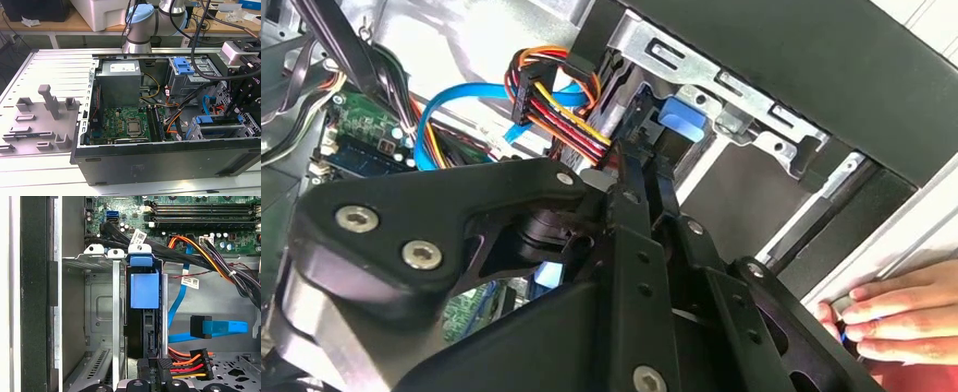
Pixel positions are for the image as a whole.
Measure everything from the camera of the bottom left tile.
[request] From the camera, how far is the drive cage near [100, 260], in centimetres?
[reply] Roughly 18.6 cm.
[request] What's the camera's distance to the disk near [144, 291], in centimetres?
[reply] That's 16.8 cm.
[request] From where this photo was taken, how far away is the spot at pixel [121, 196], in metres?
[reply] Somewhere near 0.304 m.
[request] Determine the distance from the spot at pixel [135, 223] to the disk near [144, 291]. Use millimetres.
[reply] My estimate is 166 mm.
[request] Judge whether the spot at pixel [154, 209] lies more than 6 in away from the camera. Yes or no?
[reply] Yes.
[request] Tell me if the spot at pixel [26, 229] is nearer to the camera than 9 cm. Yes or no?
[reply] No.
